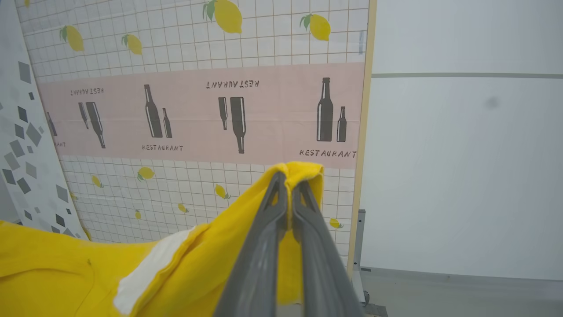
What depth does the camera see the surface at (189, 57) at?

657 mm

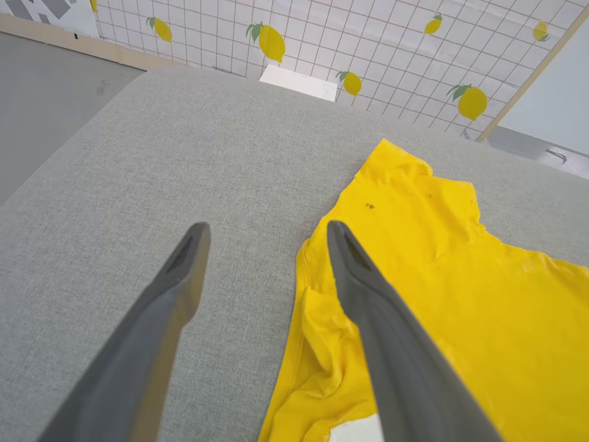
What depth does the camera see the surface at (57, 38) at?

863 mm

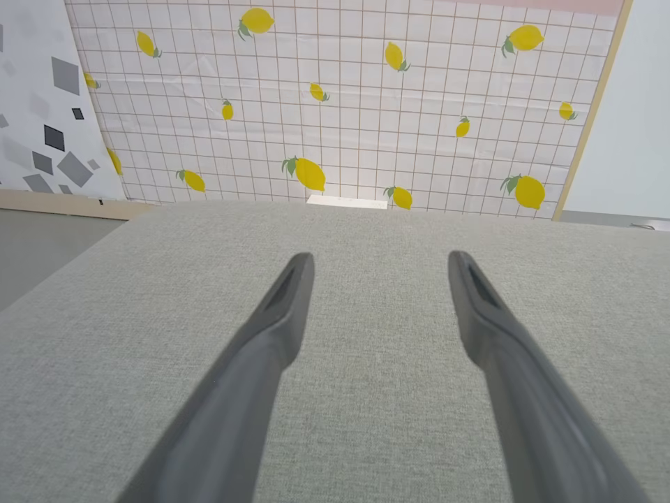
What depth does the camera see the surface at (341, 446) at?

175 mm

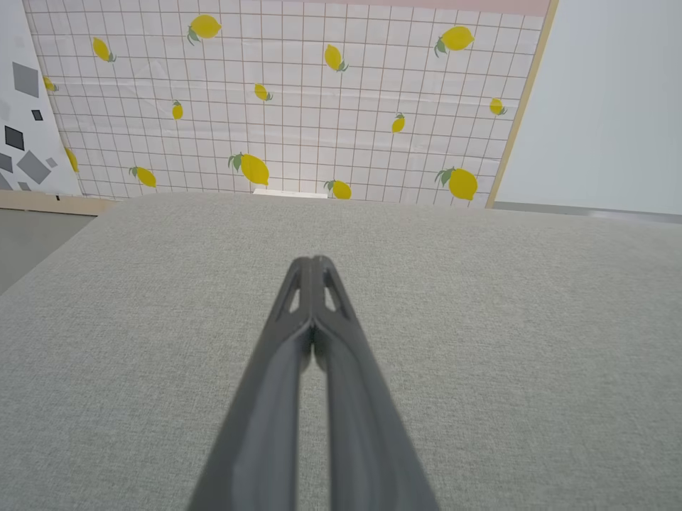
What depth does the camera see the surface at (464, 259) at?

370 mm

